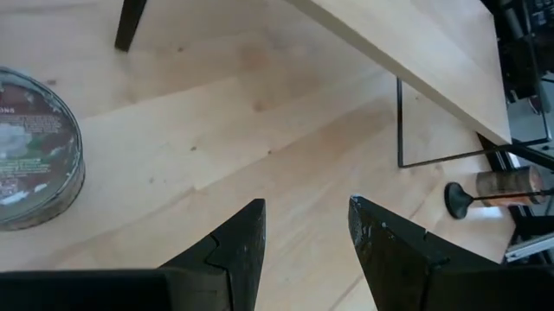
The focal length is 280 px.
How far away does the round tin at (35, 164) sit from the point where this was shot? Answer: roughly 135 mm
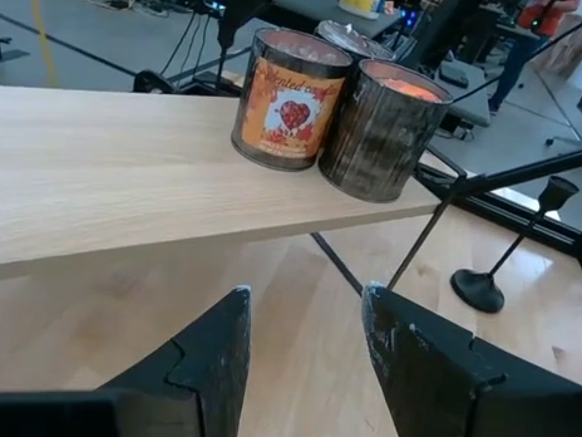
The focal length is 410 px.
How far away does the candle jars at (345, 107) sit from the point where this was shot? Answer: roughly 307 mm
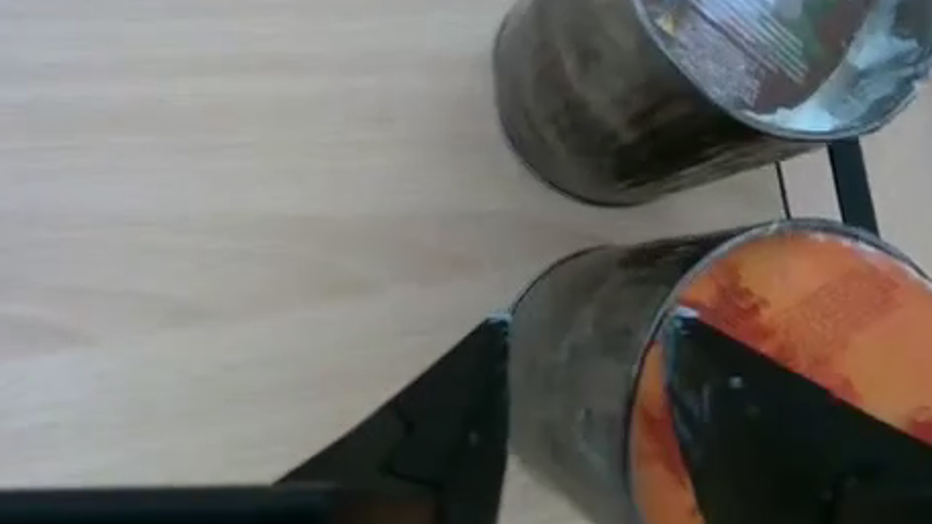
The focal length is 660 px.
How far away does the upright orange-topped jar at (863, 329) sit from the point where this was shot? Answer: roughly 118 mm
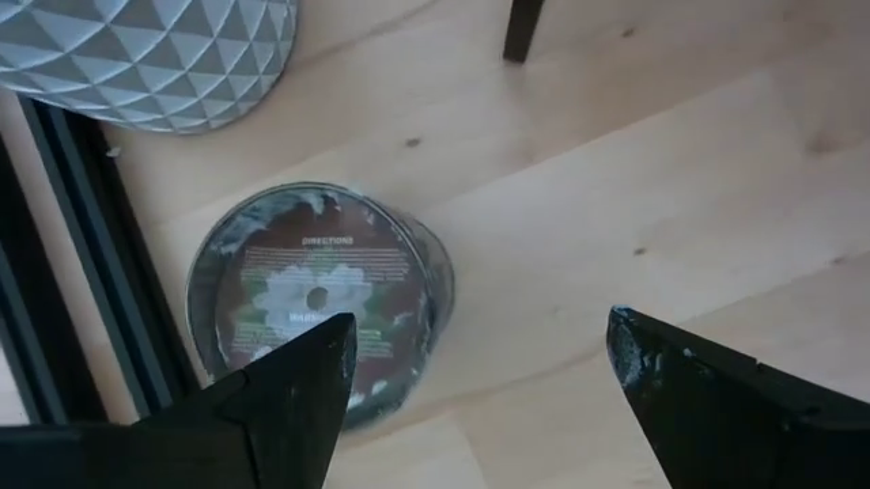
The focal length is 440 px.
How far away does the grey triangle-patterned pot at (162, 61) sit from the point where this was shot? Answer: roughly 156 mm
